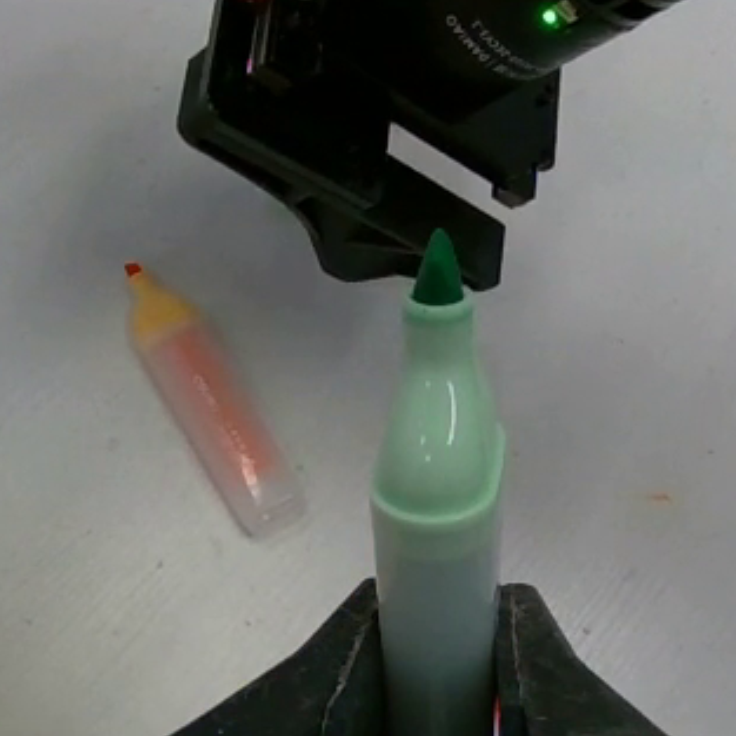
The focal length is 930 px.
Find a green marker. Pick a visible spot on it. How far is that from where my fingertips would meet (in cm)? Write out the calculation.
Where the fingertips would meet: pixel (450, 604), depth ~ 14.9 cm
Green marker: pixel (438, 469), depth ~ 9.5 cm
Ahead = object depth - fingertip depth = 9.5 - 14.9 = -5.4 cm
Right of the fingertips ~ 0.1 cm
Down from the fingertips ~ -2.0 cm
Total distance = sqrt(ahead**2 + right**2 + down**2) = sqrt((-5.4)**2 + 0.1**2 + (-2.0)**2) = 5.8 cm
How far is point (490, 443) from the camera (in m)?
0.10
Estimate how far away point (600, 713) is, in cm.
9.2
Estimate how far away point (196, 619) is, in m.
0.30
